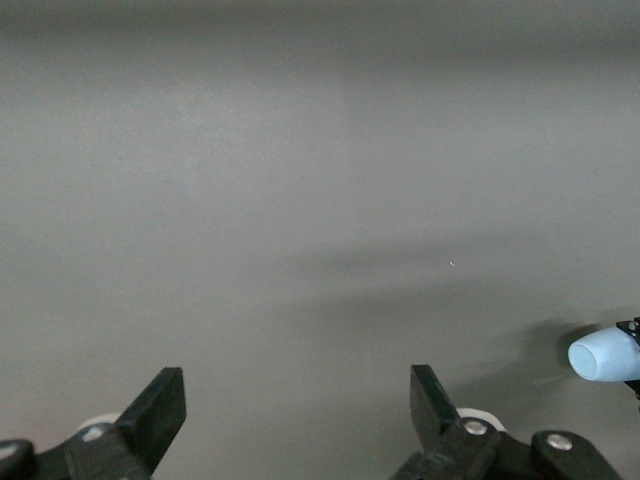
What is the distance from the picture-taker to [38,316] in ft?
1.707

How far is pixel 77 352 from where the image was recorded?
53.4 centimetres

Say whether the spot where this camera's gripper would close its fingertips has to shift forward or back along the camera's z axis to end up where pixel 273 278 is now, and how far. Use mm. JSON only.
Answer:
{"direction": "forward", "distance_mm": 378}

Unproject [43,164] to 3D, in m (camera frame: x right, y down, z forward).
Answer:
(-0.357, -0.102, 0.490)

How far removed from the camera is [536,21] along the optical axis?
1.706 feet

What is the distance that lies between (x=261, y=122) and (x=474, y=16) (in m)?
0.317

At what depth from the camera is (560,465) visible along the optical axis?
90 millimetres

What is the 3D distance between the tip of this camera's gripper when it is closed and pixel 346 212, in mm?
390

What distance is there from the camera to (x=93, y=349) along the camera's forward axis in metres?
0.535

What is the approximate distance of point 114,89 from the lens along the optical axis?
484 mm

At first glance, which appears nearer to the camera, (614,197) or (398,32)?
(398,32)

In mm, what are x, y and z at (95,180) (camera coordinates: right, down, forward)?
(-295, -83, 499)

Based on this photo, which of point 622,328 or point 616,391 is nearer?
point 622,328

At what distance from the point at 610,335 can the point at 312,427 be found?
0.449 m

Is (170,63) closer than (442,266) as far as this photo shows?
Yes

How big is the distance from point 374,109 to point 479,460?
0.486 metres

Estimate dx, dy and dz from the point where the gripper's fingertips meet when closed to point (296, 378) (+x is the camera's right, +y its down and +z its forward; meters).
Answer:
(-0.029, 0.136, 0.406)

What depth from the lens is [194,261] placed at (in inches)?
20.80

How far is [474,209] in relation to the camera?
1.819ft

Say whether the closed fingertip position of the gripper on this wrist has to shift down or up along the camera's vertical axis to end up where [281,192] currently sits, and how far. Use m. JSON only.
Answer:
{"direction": "up", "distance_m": 0.132}

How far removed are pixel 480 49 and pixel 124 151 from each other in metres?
0.490

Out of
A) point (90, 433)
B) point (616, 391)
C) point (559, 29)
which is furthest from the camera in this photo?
point (616, 391)

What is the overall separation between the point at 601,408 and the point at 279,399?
20.71 inches

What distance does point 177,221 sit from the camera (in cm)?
51.8

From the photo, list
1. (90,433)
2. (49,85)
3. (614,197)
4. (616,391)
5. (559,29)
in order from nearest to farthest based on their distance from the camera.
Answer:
1. (90,433)
2. (49,85)
3. (559,29)
4. (614,197)
5. (616,391)

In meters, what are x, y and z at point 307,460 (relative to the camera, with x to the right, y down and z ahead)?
(-0.024, 0.334, 0.595)

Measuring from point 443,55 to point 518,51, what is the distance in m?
0.106
